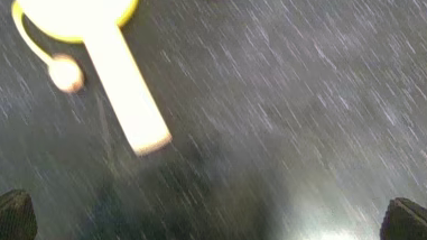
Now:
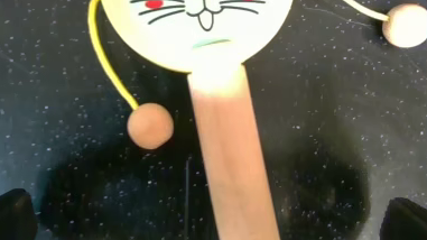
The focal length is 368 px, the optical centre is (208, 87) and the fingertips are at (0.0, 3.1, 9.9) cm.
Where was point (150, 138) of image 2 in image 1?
[66, 80]
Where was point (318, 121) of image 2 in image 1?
[180, 51]
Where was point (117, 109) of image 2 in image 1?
[43, 73]
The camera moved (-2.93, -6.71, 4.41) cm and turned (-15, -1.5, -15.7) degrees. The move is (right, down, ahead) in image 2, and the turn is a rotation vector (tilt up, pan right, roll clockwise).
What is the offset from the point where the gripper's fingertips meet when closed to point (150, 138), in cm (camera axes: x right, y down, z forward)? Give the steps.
Same point in image 1: (66, 80)
Lens distortion: small
Without the rotation = (66, 80) rotated by (15, 1.5, 15.7) degrees = (91, -57)
Parallax in y = -57 - 138 = -195 px
Pixels from centre = -57 - 87 = -144 px
Depth = (focal length * move down - pixels from centre * move ahead) / parallax = (368 * (-6.71) - (-144) * 4.41) / (-195) = (-2469.28 - (-635.04)) / (-195) = -1834.24 / (-195) = 9.4 cm
Right of the camera = (x - centre x) * depth / focal length = (150 - 208) * 9.4 / 368 = -1.5 cm
Down from the camera = (y - centre y) * depth / focal length = (138 - 87) * 9.4 / 368 = 1.3 cm
From the fingertips = (right, down, depth) - fingertips = (-1.5, 1.3, 9.4) - (0.0, 3.1, 9.9) = (-1.5, -1.8, -0.5) cm
Would the fingertips close on that exact spot? maybe
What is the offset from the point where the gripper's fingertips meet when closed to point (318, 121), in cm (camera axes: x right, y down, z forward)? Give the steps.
Same point in image 1: (180, 51)
Lens distortion: small
Without the rotation = (180, 51) rotated by (15, 1.5, 15.7) degrees = (213, -55)
Parallax in y = -55 - 121 = -176 px
Pixels from centre = -55 - 87 = -142 px
Depth = (focal length * move down - pixels from centre * move ahead) / parallax = (368 * (-6.71) - (-142) * 4.41) / (-176) = (-2469.28 - (-626.22)) / (-176) = -1843.06 / (-176) = 10.5 cm
Right of the camera = (x - centre x) * depth / focal length = (318 - 208) * 10.5 / 368 = 3.1 cm
Down from the camera = (y - centre y) * depth / focal length = (121 - 87) * 10.5 / 368 = 1.0 cm
From the fingertips = (right, down, depth) - fingertips = (3.1, 1.0, 10.5) - (0.0, 3.1, 9.9) = (3.1, -2.1, 0.6) cm
Would the fingertips close on that exact spot? no
